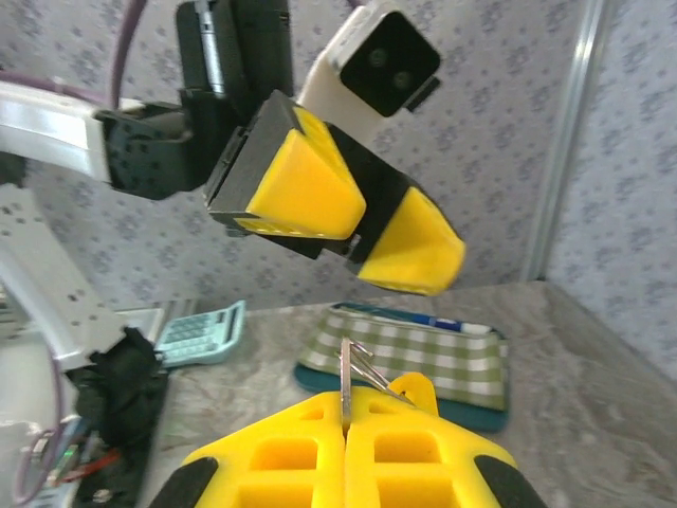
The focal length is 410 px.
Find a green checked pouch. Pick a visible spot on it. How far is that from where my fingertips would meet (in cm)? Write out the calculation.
Where the fingertips would meet: pixel (344, 411), depth: about 9.3 cm
Green checked pouch: pixel (423, 352), depth: about 65.5 cm
Forward = object depth - fingertip depth = 65.5 - 9.3 = 56.2 cm
Right of the fingertips: about 13.2 cm
Down from the fingertips: about 12.1 cm
Distance = sqrt(forward^2 + right^2 + down^2) = sqrt(56.2^2 + 13.2^2 + 12.1^2) = 59.0 cm
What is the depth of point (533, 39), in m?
0.70
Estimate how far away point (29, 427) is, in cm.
54.0
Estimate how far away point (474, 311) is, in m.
0.77
